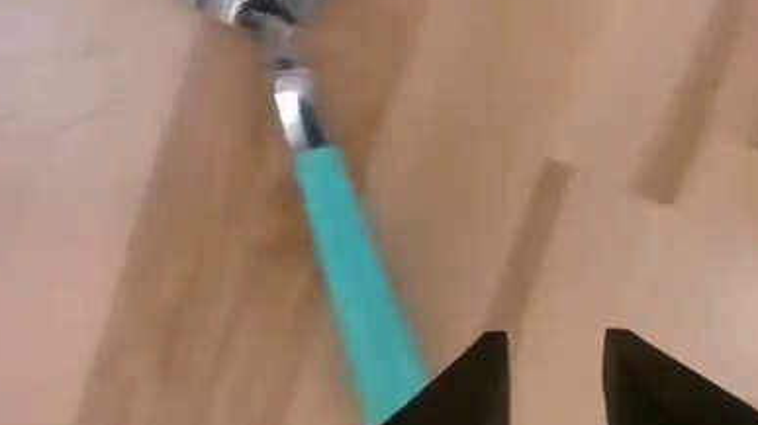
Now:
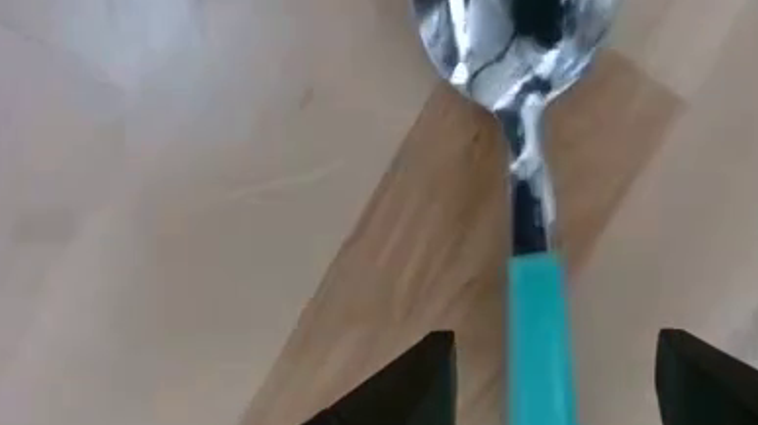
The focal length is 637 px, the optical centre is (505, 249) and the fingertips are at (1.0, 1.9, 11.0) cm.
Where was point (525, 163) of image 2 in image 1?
[289, 75]
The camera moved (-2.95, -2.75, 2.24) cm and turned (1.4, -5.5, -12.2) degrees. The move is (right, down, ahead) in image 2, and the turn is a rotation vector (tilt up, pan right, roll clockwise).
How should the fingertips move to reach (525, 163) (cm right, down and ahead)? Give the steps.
In image 1: (289, 75)
Lens distortion: small
With the camera's turn undone = (289, 75) rotated by (-1.4, 5.5, 12.2) degrees = (394, 62)
Parallax in x = 394 - 525 = -131 px
Pixels from centre = 394 - 505 = -111 px
Depth = (focal length · move right - pixels from centre · move ahead) / parallax = (637 · (-2.95) - (-111) · 2.24) / (-131) = (-1879.15 - (-248.64)) / (-131) = -1630.51 / (-131) = 12.4 cm
Right of the camera = (x - centre x) · depth / focal length = (525 - 505) · 12.4 / 637 = 0.4 cm
Down from the camera = (y - centre y) · depth / focal length = (163 - 249) · 12.4 / 637 = -1.7 cm
From the fingertips = (right, down, depth) - fingertips = (0.4, -1.7, 12.4) - (1.0, 1.9, 11.0) = (-0.6, -3.6, 1.4) cm
Between the fingers? no
